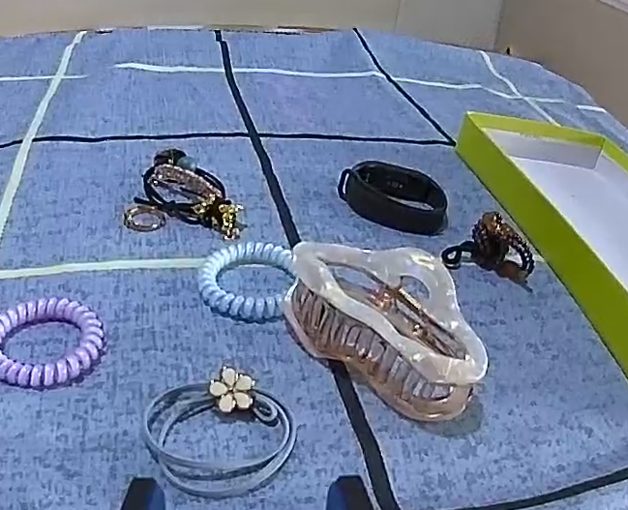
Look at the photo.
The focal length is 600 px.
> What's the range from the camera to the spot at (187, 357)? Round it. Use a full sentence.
The range from the camera to the spot at (187, 357) is 9 inches.
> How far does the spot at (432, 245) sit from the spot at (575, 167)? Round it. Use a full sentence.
A straight line from the spot at (575, 167) to the spot at (432, 245) would be 9 inches long.
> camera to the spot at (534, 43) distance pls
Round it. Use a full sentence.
The distance from the camera to the spot at (534, 43) is 57 inches.
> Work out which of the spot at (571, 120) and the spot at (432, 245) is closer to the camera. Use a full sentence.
Of the spot at (571, 120) and the spot at (432, 245), nearest the camera position is the spot at (432, 245).
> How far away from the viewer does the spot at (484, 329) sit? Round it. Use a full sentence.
In this image, the depth of the spot at (484, 329) is roughly 11 inches.
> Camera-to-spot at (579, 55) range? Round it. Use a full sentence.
The distance from the camera to the spot at (579, 55) comes out to 50 inches.
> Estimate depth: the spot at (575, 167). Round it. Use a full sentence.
The spot at (575, 167) is at a depth of 19 inches.
